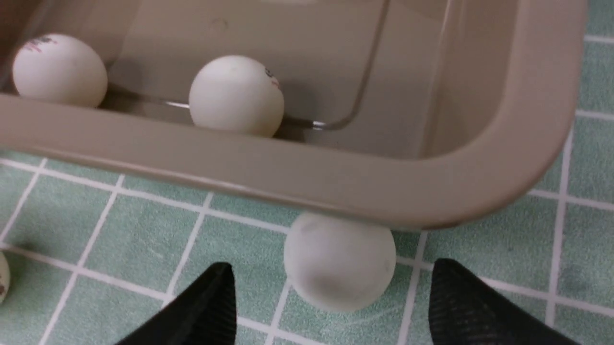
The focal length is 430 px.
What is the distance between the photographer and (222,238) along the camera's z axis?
0.187 meters

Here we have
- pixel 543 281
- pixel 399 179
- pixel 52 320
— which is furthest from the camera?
pixel 52 320

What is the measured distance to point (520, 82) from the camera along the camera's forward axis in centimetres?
9.2

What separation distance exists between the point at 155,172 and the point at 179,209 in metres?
0.101

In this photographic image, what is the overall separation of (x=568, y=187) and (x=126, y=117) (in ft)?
0.526

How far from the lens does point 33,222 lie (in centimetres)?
20.5

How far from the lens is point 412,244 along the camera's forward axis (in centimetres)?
17.2

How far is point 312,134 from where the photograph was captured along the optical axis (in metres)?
0.197

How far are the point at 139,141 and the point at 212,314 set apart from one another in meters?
0.043

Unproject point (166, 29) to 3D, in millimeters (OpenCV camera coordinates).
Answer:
(-81, -82, 237)

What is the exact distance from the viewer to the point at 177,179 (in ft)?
0.321

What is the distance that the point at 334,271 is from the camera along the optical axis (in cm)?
14.0

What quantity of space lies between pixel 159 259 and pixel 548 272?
0.155 m

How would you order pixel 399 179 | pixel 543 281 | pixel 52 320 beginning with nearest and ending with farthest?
pixel 399 179 → pixel 543 281 → pixel 52 320

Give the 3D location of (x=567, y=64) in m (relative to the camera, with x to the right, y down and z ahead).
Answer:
(0.053, -0.024, 0.092)

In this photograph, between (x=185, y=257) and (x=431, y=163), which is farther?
(x=185, y=257)

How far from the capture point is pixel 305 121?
200 millimetres

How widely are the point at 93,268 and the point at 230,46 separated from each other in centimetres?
12.5

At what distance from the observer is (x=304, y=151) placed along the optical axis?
3.69 inches

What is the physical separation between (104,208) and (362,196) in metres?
0.156

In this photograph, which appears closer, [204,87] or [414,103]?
[204,87]

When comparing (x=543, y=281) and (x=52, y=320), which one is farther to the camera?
(x=52, y=320)

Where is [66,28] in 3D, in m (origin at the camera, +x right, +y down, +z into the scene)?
(-0.142, -0.086, 0.250)
